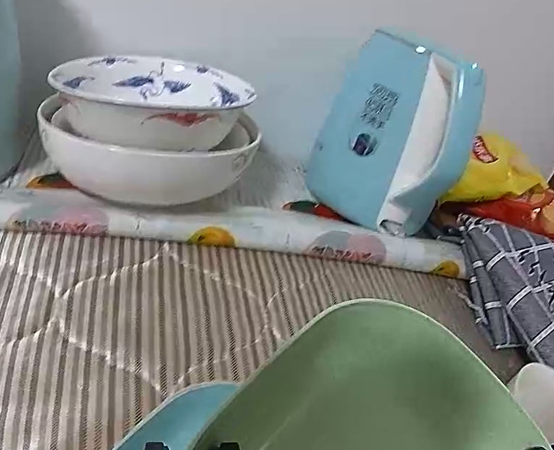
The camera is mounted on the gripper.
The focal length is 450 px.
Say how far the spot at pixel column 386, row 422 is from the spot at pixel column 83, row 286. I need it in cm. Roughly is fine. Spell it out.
Twenty-three centimetres
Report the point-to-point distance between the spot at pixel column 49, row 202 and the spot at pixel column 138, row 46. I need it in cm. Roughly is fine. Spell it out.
Twenty-one centimetres
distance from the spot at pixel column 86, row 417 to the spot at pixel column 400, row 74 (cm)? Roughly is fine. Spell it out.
Thirty-nine centimetres
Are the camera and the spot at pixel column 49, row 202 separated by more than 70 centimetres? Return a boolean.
False
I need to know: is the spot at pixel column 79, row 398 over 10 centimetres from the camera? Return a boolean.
True
